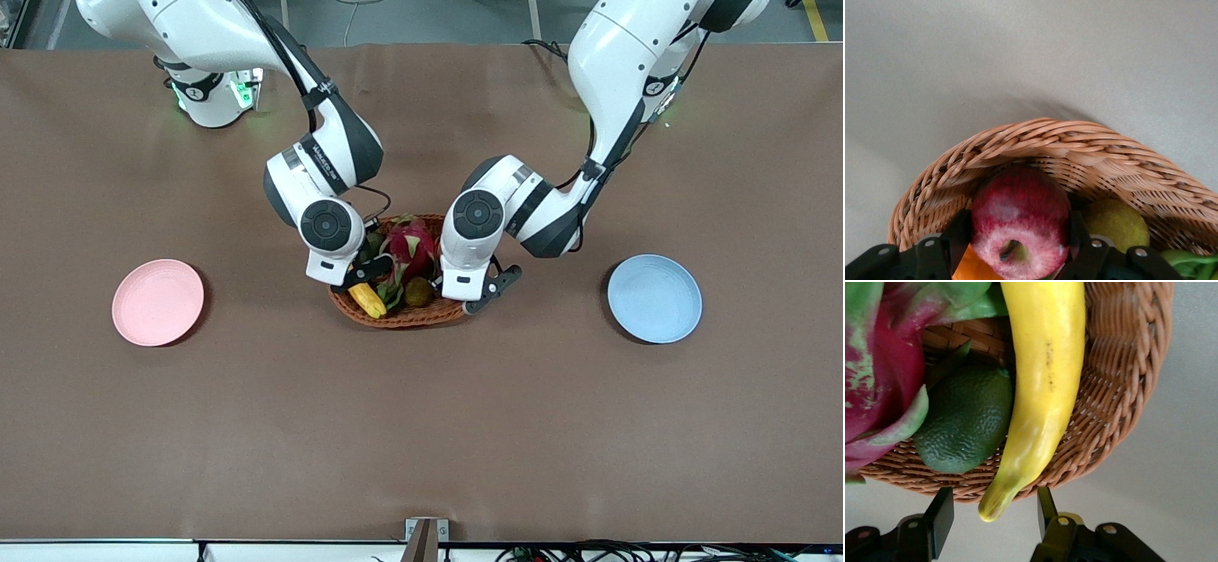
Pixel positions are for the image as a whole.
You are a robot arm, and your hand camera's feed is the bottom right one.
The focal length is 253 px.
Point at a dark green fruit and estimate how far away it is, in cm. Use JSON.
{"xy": [967, 420], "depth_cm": 16.0}
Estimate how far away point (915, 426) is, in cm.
14.6
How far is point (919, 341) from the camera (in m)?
0.162
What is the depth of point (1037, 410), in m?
0.154
